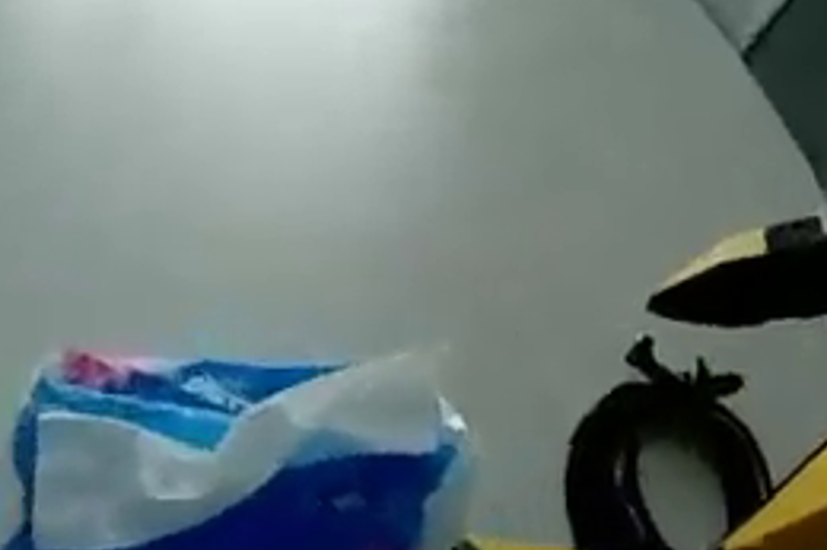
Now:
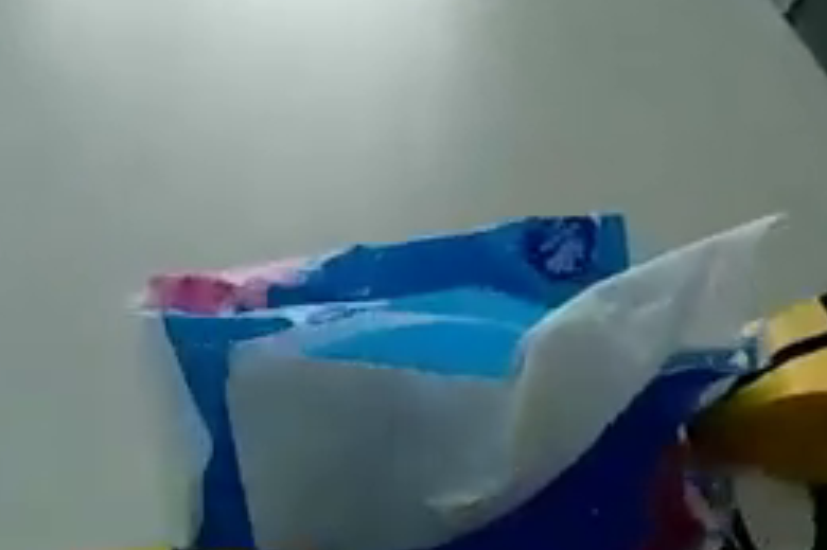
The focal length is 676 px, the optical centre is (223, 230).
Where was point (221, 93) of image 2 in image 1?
[175, 92]
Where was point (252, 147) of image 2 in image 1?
[199, 141]
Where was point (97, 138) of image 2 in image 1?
[55, 124]
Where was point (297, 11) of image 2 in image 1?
[256, 22]
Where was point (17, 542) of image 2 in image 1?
out of view
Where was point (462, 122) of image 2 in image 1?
[400, 131]
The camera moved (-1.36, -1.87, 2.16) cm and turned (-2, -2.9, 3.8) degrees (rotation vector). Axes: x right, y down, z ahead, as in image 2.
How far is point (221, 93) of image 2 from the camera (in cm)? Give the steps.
Same point in image 1: (175, 92)
Lens distortion: small
Without the rotation = (175, 92) rotated by (2, 2.9, -3.8) degrees = (199, 70)
Shift in y = 70 - 93 = -23 px
Pixels from centre = 70 - 230 = -160 px
Depth = (focal length * move down - pixels from centre * move ahead) / shift = (676 * (-1.87) - (-160) * 2.16) / (-23) = (-1264.12 - (-345.6)) / (-23) = -918.52 / (-23) = 39.9 cm
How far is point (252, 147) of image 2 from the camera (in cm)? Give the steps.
Same point in image 1: (199, 141)
Lens distortion: small
Without the rotation = (199, 141) rotated by (2, 2.9, -3.8) degrees = (227, 118)
Shift in y = 118 - 147 = -29 px
Pixels from centre = 118 - 230 = -112 px
Depth = (focal length * move down - pixels from centre * move ahead) / shift = (676 * (-1.87) - (-112) * 2.16) / (-29) = (-1264.12 - (-241.92)) / (-29) = -1022.2 / (-29) = 35.2 cm
